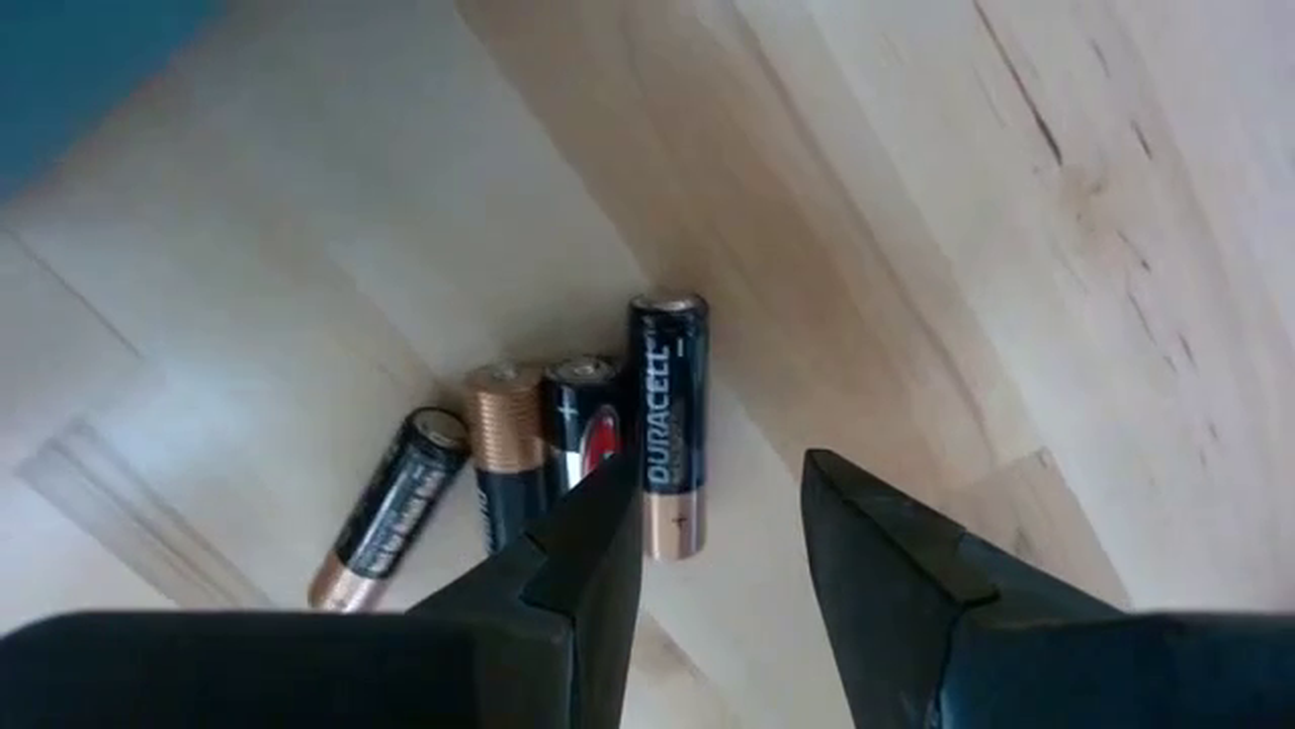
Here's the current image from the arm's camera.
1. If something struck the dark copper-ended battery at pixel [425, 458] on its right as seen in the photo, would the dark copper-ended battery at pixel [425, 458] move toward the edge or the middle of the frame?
the edge
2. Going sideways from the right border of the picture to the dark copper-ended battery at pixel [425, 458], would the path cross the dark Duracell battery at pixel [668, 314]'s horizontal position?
yes
